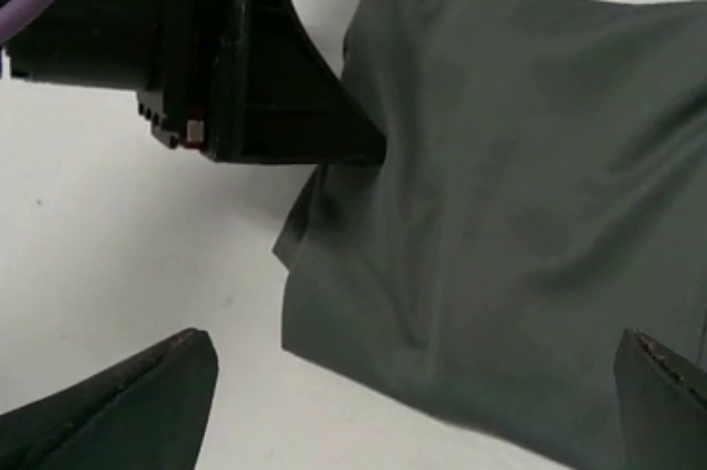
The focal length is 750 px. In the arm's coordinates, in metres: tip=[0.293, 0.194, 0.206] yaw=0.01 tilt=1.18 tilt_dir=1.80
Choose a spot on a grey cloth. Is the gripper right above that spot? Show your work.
Grey cloth: pixel (566, 197)
Spot straight below the gripper: (639, 404)
Gap right in the picture ≈ -0.028 m
Gap up in the picture ≈ 0.093 m
Picture right, in the arm's axes = (cos(yaw), sin(yaw)) = (cos(0.01), sin(0.01)) = (1.000, 0.010)
Picture up, in the arm's axes = (-sin(yaw), cos(yaw)) = (-0.010, 1.000)
Move = gap right * picture right + gap up * picture up = -0.028 * (1.000, 0.010) + 0.093 * (-0.010, 1.000) = (-0.029, 0.093) m
Goal = tip + move = (0.293, 0.194) + (-0.029, 0.093) = (0.264, 0.287) m
Length of the move = sqrt((-0.029)^2 + 0.093^2) = 0.097 m
Lined up (within 0.02 m)? 0.097 >= 0.02, so no
